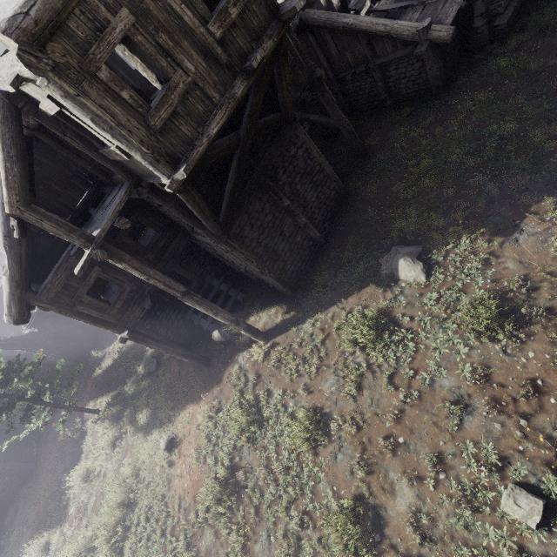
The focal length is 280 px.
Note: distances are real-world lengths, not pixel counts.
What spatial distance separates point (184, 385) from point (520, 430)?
42.4 feet

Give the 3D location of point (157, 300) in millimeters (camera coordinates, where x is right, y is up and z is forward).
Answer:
(-5819, -1071, 13445)

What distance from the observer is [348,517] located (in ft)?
22.5

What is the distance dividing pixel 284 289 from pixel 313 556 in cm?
811

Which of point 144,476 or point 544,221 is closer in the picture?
point 544,221

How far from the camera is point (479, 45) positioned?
12.3 meters

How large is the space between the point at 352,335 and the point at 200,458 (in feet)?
26.3

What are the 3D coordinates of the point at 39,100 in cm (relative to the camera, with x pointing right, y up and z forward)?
(-483, 360, 563)

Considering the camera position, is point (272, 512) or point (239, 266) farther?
point (239, 266)

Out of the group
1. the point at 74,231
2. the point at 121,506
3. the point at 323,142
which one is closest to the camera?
the point at 74,231

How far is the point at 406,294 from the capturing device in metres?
8.70

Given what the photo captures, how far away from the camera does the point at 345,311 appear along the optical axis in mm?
10000

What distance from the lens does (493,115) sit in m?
10.1

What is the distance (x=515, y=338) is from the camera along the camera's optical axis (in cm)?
641

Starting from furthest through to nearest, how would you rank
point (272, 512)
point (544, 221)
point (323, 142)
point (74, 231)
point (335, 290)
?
1. point (323, 142)
2. point (335, 290)
3. point (272, 512)
4. point (544, 221)
5. point (74, 231)

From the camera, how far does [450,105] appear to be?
11.6m

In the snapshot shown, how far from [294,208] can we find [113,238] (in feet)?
21.7

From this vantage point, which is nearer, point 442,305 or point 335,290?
point 442,305

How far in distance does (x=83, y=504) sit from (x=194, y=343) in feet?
31.9

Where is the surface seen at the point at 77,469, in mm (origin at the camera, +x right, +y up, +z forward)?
(-11021, -10450, 15234)

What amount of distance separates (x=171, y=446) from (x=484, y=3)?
73.9 ft

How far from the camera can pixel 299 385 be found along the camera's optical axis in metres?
9.85

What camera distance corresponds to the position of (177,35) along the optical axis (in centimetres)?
538
